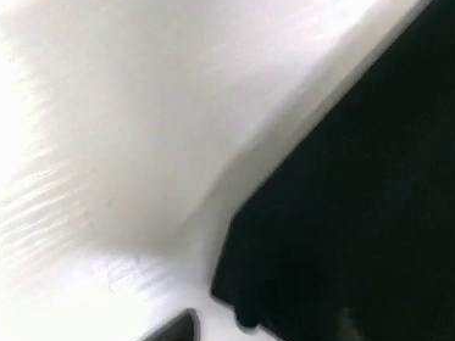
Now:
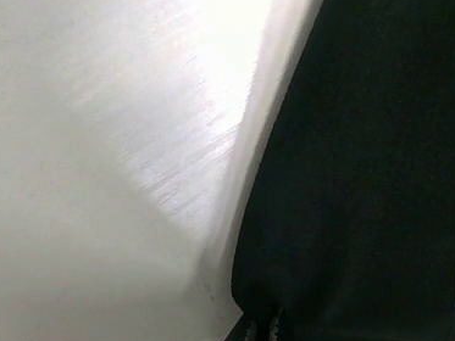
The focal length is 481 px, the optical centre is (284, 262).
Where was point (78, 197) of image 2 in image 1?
[160, 84]
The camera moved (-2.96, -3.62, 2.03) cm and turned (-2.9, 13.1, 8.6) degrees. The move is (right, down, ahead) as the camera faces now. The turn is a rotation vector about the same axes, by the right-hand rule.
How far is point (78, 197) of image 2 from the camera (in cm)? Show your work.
Match in image 1: (160, 84)
Lens distortion: small
Corrected for the turn = (160, 84) rotated by (2.9, -13.1, -8.6) degrees = (-2, 68)
Shift in y = 68 − 197 = -129 px
Pixels from centre = 68 − 262 = -194 px
Depth = (focal length × move down − pixels from centre × move ahead) / shift = (481 × (-3.62) − (-194) × 2.03) / (-129) = (-1741.22 − (-393.82)) / (-129) = -1347.4 / (-129) = 10.4 cm
